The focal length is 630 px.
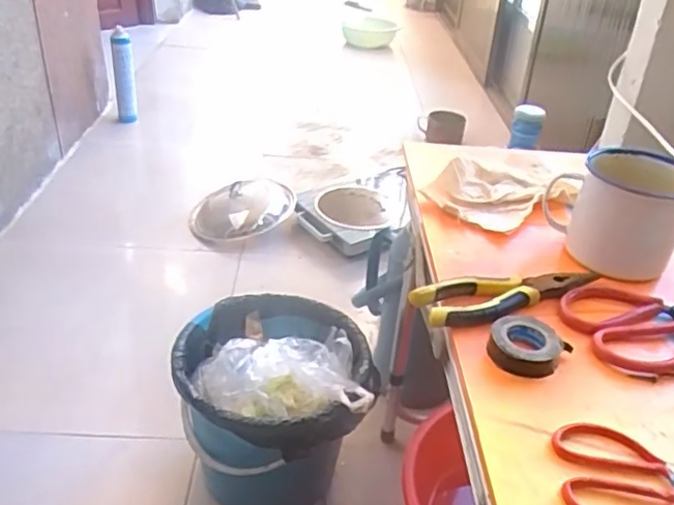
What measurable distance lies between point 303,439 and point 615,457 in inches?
19.03

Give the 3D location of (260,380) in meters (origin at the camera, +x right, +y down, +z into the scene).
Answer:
(-0.107, 0.178, 0.880)

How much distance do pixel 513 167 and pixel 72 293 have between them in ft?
3.339

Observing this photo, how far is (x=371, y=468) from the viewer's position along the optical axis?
109.7 cm

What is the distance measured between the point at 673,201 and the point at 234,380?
0.584 m

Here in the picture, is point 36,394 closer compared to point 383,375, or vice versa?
point 383,375

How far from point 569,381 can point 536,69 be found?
1849 millimetres

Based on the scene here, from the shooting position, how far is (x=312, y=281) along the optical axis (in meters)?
1.522

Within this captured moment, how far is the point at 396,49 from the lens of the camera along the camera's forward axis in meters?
2.676

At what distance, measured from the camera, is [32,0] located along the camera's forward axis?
6.210 ft

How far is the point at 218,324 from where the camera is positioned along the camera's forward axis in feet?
3.309

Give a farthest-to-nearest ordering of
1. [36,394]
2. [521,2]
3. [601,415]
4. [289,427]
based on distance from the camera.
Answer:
1. [521,2]
2. [36,394]
3. [289,427]
4. [601,415]

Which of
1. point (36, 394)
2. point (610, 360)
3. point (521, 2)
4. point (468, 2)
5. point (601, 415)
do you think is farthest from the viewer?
point (468, 2)

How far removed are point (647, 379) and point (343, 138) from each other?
5.497 feet

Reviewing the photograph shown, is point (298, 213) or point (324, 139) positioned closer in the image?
point (298, 213)

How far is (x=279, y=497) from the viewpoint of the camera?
1.002m

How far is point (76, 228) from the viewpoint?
1.860m

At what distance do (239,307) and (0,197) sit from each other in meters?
0.897

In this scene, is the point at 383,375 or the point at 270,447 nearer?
the point at 270,447

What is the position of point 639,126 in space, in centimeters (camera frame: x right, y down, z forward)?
(51.2, -21.3, 107.2)

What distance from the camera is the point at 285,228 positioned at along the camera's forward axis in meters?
1.595

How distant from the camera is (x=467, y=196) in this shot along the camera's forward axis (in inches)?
27.56

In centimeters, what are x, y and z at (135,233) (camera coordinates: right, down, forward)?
(-60.7, -5.8, 189.7)
